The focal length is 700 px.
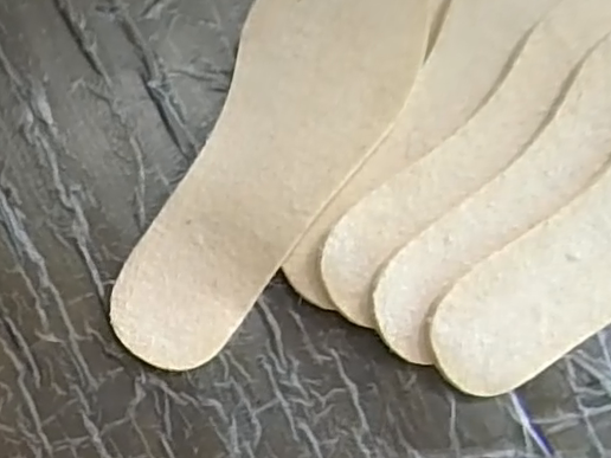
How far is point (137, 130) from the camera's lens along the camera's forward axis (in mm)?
371

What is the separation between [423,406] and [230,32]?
0.23 metres

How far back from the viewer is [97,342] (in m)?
0.34

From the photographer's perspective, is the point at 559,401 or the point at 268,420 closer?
the point at 268,420

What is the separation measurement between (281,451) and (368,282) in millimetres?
98

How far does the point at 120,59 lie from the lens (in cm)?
37.7

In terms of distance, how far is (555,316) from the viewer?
15.52 inches

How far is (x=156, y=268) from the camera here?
35.2cm

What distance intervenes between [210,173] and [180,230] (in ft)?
0.11

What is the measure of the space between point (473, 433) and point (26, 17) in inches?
12.73

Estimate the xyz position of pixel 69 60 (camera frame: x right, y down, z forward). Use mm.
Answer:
(-127, -90, 370)

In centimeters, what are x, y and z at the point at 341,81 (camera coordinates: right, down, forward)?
(1.7, -7.7, 38.7)

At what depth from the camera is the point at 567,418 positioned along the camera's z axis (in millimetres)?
393

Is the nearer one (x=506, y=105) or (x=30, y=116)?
(x=30, y=116)

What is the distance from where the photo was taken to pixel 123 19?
382mm

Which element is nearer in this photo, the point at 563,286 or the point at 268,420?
the point at 268,420

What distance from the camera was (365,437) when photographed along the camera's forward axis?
0.37 metres

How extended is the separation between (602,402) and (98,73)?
0.32 meters

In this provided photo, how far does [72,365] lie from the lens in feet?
1.11

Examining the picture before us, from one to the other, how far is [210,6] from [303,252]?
148 millimetres

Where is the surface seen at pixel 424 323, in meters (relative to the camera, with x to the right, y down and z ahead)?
(0.060, 0.049, 0.373)
